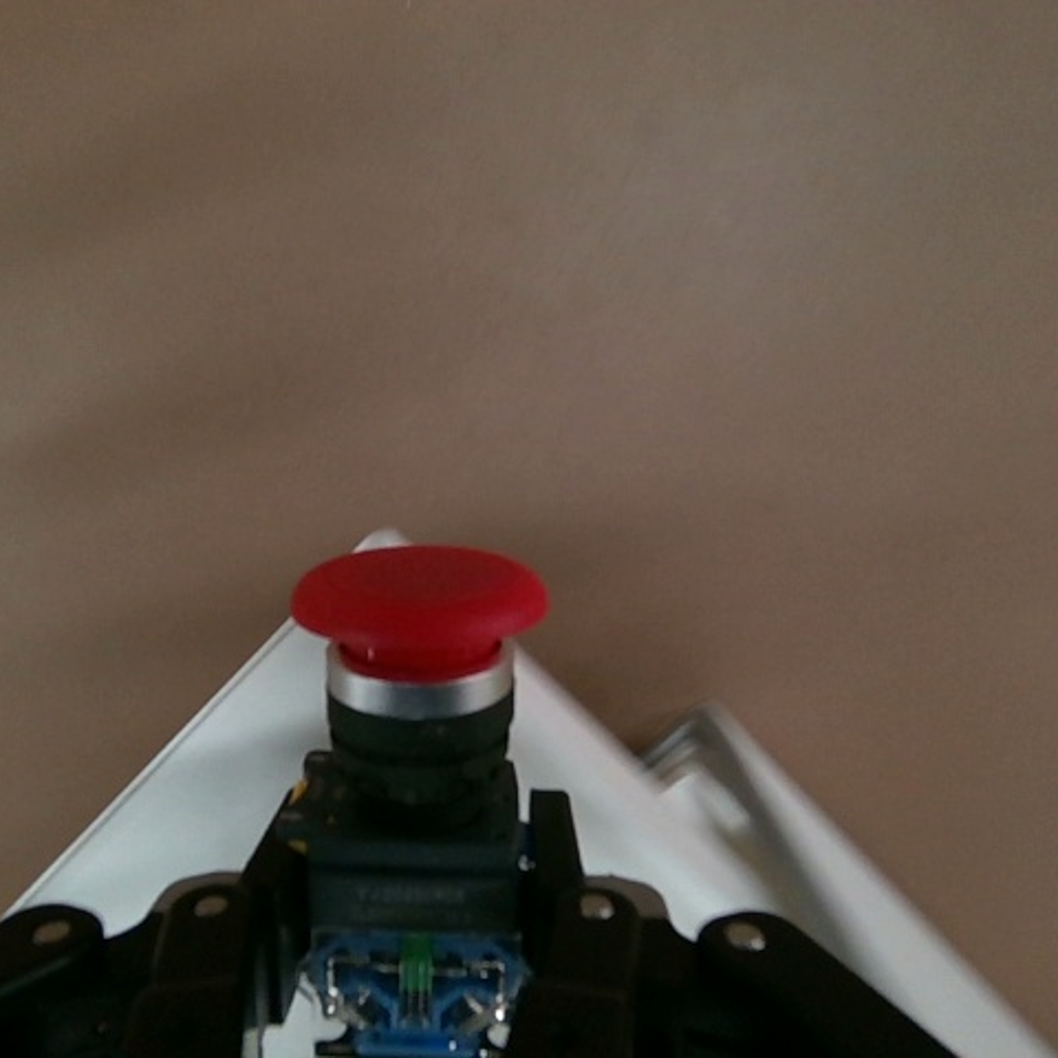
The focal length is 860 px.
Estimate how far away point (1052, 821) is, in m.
0.40
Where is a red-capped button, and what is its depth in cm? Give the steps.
Position in the image: (422, 611)
Edge pixels: (294, 613), (543, 613)
Size in pixels = 543 − 294 = 249 px
Physical size ≈ 4.0 cm
Depth = focal length × physical size ÷ size in pixels = 860 × 4.0 ÷ 249 = 13.8 cm
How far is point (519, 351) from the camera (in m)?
0.38
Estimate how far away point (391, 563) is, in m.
0.15
